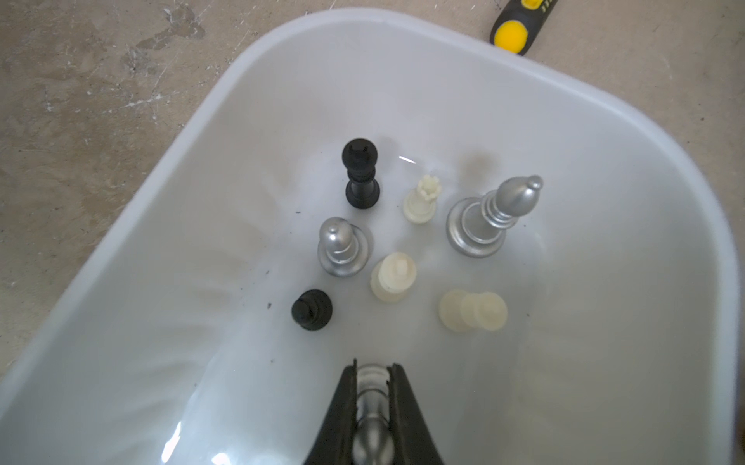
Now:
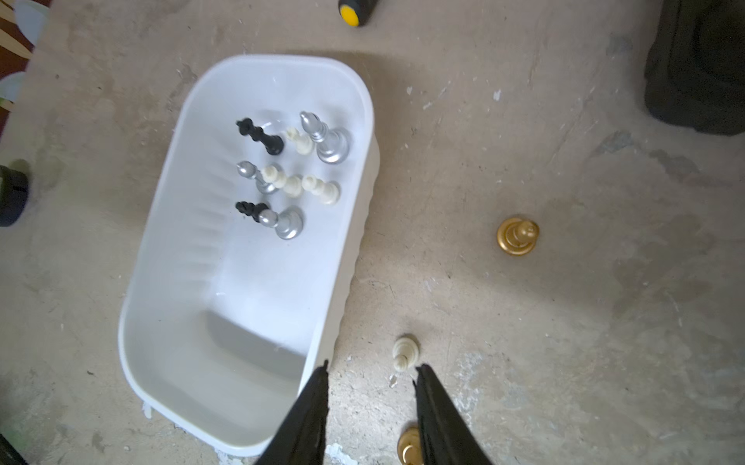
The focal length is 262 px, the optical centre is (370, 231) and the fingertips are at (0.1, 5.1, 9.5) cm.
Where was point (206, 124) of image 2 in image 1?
[252, 118]
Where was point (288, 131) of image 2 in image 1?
[425, 185]
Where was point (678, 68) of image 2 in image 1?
out of view
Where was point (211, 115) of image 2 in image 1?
[268, 105]
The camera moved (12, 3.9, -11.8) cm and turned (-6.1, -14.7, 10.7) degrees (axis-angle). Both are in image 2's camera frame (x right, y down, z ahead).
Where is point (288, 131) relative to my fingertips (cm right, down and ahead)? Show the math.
Match in image 1: (425, 185)
Lens distortion: small
With the camera's turn undone = (425, 185) rotated by (6.1, 14.7, -10.7) degrees = (489, 133)
Disparity in x = 489 - 288 = 201 px
Pixels from centre = 489 - 370 = 119 px
Depth = (focal length · move right - pixels from centre · move ahead) / disparity = (262 · 12 - 119 · (-11.8)) / 201 = (3144 - (-1404.2)) / 201 = 4548.2 / 201 = 22.6 cm
Right of the camera ≈ -7.1 cm
Down from the camera ≈ -8.1 cm
From the fingertips = (right, down, depth) - fingertips = (-7.1, -8.1, 22.6) - (0.1, 5.1, 9.5) = (-7.2, -13.2, 13.1) cm
Would the fingertips close on that exact spot? no
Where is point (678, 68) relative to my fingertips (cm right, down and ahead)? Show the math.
Match in image 1: out of view, so can't triangulate
Depth by eye ≈ 14.3 cm
Right of the camera ≈ 16.9 cm
Down from the camera ≈ -8.4 cm
From the fingertips = (right, down, depth) - fingertips = (16.9, -8.4, 14.3) - (0.1, 5.1, 9.5) = (16.8, -13.5, 4.8) cm
Would the fingertips close on that exact spot? no
